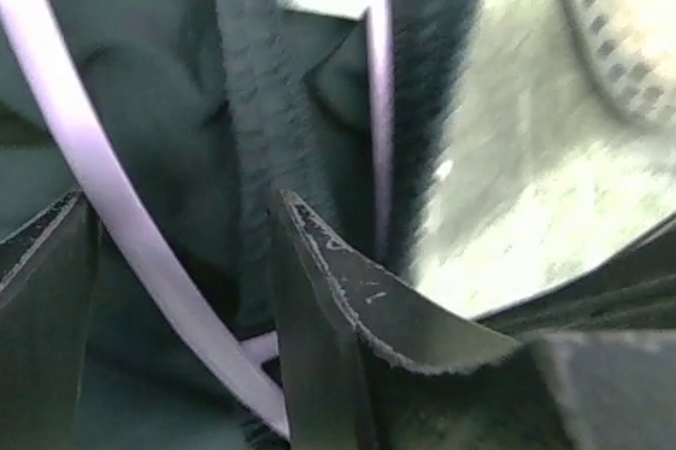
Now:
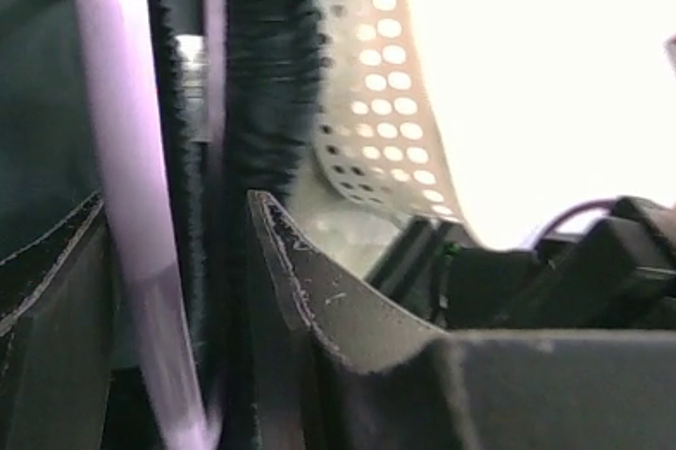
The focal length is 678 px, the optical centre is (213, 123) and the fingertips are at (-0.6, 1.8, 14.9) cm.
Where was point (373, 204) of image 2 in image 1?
[670, 115]
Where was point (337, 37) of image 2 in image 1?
out of view
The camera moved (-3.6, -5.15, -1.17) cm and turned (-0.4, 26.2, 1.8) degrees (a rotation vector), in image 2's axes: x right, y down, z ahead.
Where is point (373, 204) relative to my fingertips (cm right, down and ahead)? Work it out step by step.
Same point in image 1: (670, 115)
Lens distortion: small
Corrected for the turn = (670, 115) rotated by (0.4, -26.2, -1.8) degrees = (305, 104)
Parallax in y = 104 - 204 = -100 px
Pixels from centre = 104 - 123 = -19 px
Depth = (focal length · move down - pixels from centre · move ahead) / parallax = (678 · (-5.15) - (-19) · (-1.17)) / (-100) = (-3491.7 - 22.23) / (-100) = -3513.93 / (-100) = 35.1 cm
Right of the camera = (x - centre x) · depth / focal length = (373 - 213) · 35.1 / 678 = 8.3 cm
Down from the camera = (y - centre y) · depth / focal length = (204 - 123) · 35.1 / 678 = 4.2 cm
From the fingertips = (right, down, depth) - fingertips = (8.3, 4.2, 35.1) - (-0.6, 1.8, 14.9) = (8.9, 2.4, 20.2) cm
Between the fingers? no
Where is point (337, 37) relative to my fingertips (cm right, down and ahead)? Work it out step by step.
Same point in image 1: out of view, so can't triangulate
Depth ≈ 31.3 cm
Right of the camera = (x - centre x) · depth / focal length = (337 - 213) · 31.3 / 678 = 5.7 cm
Down from the camera = (y - centre y) · depth / focal length = (37 - 123) · 31.3 / 678 = -4.0 cm
From the fingertips = (right, down, depth) - fingertips = (5.7, -4.0, 31.3) - (-0.6, 1.8, 14.9) = (6.3, -5.8, 16.4) cm
Between the fingers? no
